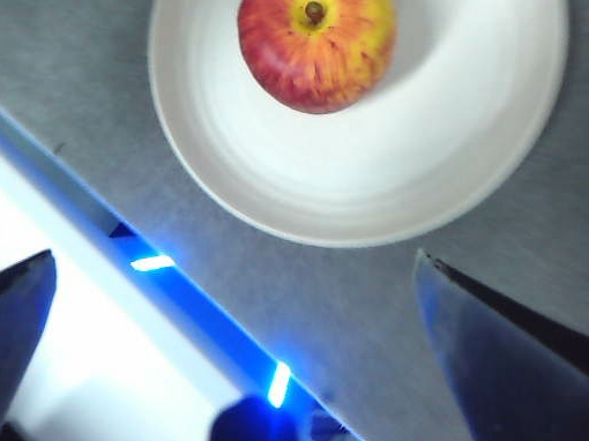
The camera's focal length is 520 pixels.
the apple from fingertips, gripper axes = right by 2.8 centimeters, up by 5.2 centimeters, forward by 12.0 centimeters
